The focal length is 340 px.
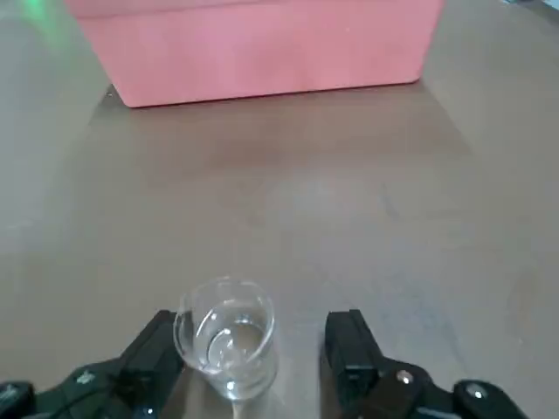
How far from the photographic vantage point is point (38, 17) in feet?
1.959

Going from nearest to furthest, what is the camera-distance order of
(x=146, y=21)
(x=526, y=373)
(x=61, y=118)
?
(x=526, y=373) < (x=146, y=21) < (x=61, y=118)

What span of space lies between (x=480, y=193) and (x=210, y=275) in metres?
0.188

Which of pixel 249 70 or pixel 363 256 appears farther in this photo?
pixel 249 70

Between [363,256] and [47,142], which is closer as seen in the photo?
[363,256]

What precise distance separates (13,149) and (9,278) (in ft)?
0.531

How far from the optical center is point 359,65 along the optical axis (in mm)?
317

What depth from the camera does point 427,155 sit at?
260mm

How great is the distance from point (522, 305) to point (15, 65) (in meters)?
0.606

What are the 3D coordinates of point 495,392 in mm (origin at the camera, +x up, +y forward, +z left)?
(-46, 87, -55)

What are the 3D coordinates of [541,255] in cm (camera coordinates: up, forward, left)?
(-2.4, 19.3, -14.9)

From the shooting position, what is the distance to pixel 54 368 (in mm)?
169

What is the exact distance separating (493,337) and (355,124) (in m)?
0.195

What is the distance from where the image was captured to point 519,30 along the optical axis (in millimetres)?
407

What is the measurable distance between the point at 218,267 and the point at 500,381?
0.500 ft

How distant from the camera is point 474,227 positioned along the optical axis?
0.210m

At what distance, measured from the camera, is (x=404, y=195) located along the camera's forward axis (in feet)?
0.763

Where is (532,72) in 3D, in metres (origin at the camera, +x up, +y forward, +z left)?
(0.141, 0.335, -0.250)

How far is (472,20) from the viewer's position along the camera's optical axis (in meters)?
0.439

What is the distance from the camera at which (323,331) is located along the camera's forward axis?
0.566 feet

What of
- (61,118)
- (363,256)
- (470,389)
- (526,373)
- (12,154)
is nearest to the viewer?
(470,389)

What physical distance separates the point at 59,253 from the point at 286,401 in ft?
0.568

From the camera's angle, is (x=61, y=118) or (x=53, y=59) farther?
(x=53, y=59)
